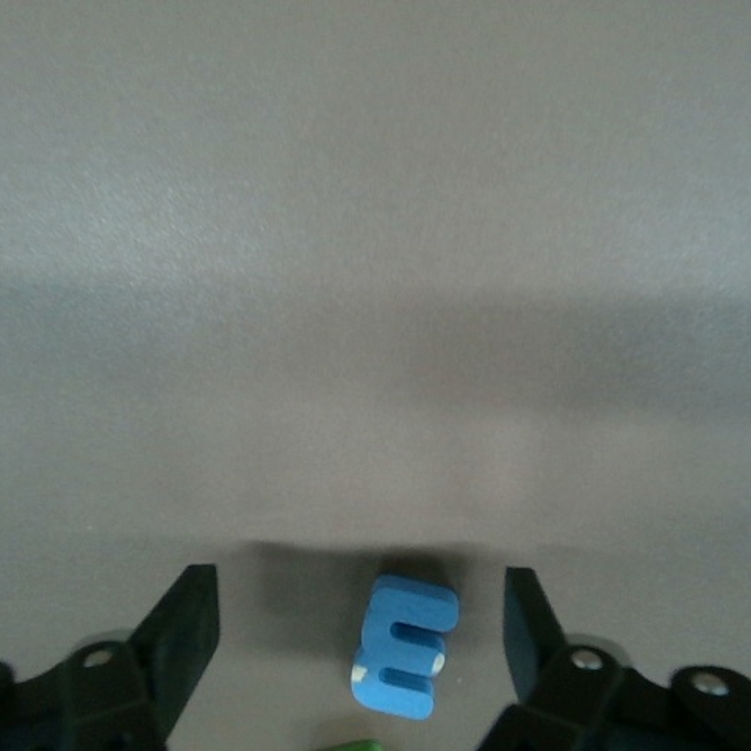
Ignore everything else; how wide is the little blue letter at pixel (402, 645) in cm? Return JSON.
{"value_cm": 2.3}
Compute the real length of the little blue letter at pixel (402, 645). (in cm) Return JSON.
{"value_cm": 3.8}
